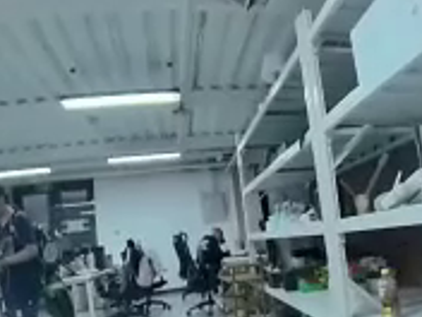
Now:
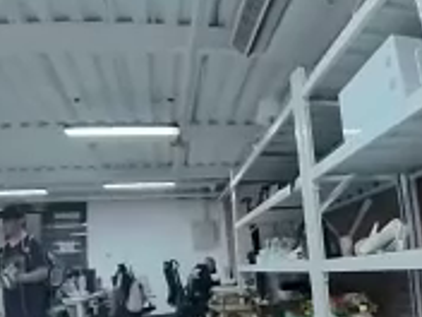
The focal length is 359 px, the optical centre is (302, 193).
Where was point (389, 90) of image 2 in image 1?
[411, 15]
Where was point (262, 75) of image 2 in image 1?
[264, 31]
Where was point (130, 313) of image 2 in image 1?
[141, 288]
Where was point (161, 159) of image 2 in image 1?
[165, 129]
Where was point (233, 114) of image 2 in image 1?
[236, 77]
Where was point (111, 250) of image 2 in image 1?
[120, 227]
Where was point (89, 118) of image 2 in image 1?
[87, 89]
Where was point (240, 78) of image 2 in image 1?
[242, 36]
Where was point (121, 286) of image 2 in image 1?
[130, 262]
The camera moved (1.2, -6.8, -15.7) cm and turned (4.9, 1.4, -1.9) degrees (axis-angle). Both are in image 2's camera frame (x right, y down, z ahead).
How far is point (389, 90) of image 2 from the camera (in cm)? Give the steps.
In image 1: (411, 15)
Lens distortion: too large to triangulate
Depth by eye ≈ 111.6 cm
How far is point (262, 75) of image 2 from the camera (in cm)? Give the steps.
In image 1: (264, 31)
Lens distortion: too large to triangulate
Depth by eye ≈ 365.7 cm
